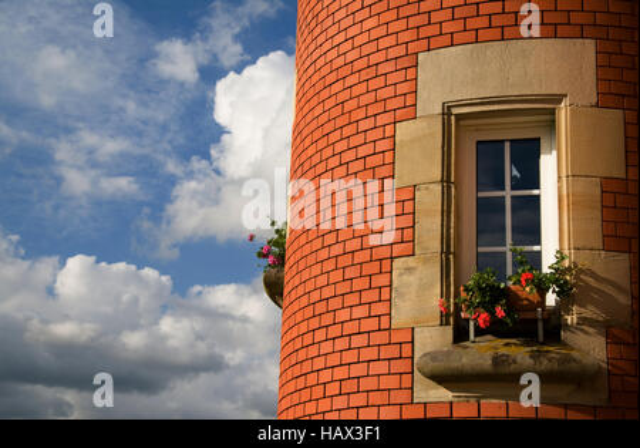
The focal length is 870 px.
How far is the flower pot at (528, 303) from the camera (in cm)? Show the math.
Edge pixels: (509, 301), (545, 301)
Physical size ≈ 27.5 cm
Size in pixels = 545 − 509 = 36 px
Distance from the camera = focal length × physical size / size in pixels = 870 × 27.5 / 36 = 664.6 cm
